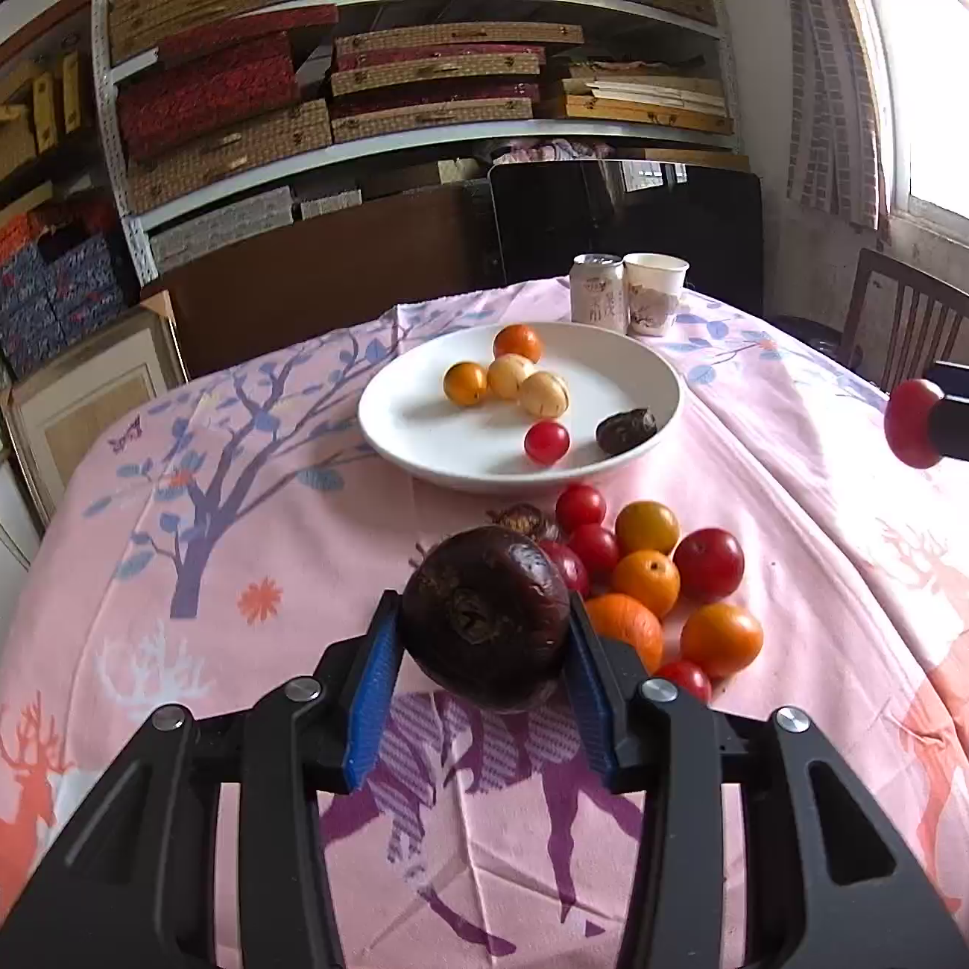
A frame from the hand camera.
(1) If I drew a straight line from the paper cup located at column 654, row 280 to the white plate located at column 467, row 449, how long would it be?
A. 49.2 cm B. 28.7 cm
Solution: B
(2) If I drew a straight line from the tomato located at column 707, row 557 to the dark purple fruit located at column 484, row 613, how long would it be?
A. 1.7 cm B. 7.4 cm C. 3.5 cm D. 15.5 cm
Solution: D
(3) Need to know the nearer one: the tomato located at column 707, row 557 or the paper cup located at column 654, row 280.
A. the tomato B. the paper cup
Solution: A
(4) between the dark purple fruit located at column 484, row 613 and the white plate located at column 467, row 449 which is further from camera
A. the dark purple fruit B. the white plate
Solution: B
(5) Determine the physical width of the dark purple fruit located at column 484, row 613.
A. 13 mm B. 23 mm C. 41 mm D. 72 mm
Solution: C
